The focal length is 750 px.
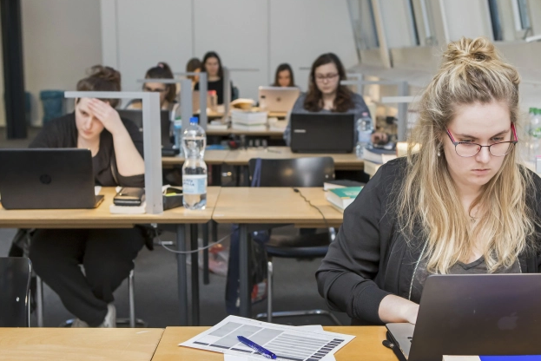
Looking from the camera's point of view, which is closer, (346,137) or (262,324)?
(262,324)

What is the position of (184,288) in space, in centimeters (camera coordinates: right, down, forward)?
(-34, 43, 299)

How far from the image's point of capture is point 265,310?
3788mm

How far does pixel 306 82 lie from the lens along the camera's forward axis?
33.4ft

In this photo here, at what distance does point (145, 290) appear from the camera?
13.7 feet

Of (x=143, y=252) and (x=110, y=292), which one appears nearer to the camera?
(x=110, y=292)

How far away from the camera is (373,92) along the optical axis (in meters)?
8.42

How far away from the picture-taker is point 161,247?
5.14 meters

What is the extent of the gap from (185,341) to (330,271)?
0.42m

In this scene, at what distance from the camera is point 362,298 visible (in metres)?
1.70

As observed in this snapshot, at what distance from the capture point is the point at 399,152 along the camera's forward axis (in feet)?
11.2

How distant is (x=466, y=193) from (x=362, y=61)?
857 cm

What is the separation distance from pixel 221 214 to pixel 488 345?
5.67 ft

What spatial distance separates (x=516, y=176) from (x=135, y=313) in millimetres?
2228

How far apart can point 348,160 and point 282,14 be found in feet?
19.6

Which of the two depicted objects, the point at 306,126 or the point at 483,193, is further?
the point at 306,126

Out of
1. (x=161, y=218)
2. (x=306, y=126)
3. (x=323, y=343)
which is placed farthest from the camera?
(x=306, y=126)

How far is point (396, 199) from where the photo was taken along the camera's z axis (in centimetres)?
178

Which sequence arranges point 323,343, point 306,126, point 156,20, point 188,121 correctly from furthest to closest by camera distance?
point 156,20, point 306,126, point 188,121, point 323,343

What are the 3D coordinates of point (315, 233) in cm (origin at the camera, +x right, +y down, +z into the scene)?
(22, 26, 364)

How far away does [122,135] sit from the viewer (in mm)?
3254

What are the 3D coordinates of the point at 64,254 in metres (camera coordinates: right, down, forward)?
(-0.84, 0.30, 3.09)

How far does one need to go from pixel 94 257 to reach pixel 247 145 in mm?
2895
